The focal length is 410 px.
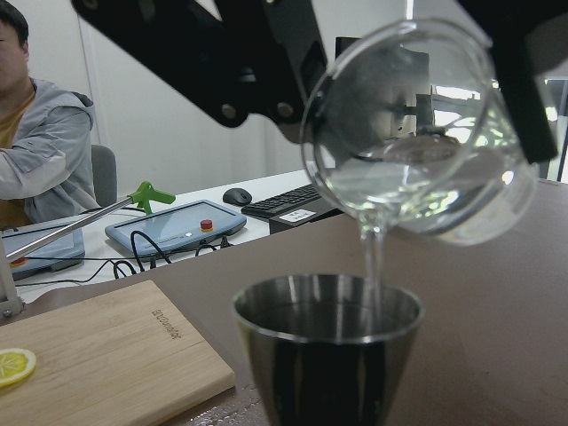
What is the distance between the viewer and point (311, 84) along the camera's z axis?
0.121 m

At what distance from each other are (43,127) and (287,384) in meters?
1.346

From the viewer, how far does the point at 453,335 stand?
474 millimetres

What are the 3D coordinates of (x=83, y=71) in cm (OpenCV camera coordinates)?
(-109.0, -78.3, 223.7)

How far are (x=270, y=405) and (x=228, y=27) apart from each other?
0.312ft

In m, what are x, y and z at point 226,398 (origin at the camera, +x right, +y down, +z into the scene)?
(-0.055, 0.174, 0.392)

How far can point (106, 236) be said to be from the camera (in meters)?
1.041

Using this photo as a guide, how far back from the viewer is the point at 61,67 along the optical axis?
7.130 ft

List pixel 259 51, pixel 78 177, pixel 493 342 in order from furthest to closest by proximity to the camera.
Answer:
1. pixel 78 177
2. pixel 493 342
3. pixel 259 51

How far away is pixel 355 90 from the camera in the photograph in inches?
4.64

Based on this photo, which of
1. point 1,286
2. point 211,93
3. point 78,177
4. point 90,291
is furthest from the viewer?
point 78,177

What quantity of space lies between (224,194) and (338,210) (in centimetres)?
42.1

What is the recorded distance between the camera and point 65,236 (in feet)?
3.210

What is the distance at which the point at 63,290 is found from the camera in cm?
57.2

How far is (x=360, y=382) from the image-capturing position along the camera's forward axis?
0.086 meters

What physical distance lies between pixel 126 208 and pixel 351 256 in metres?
0.786

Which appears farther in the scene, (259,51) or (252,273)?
(252,273)

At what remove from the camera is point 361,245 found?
0.720 meters

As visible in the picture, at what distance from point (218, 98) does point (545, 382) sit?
43.6cm

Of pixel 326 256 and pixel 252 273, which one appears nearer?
pixel 252 273

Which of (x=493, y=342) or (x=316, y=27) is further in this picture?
(x=493, y=342)

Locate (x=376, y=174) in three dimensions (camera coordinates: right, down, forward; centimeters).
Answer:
(2.7, -1.2, 12.2)

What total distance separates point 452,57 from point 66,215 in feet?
4.377
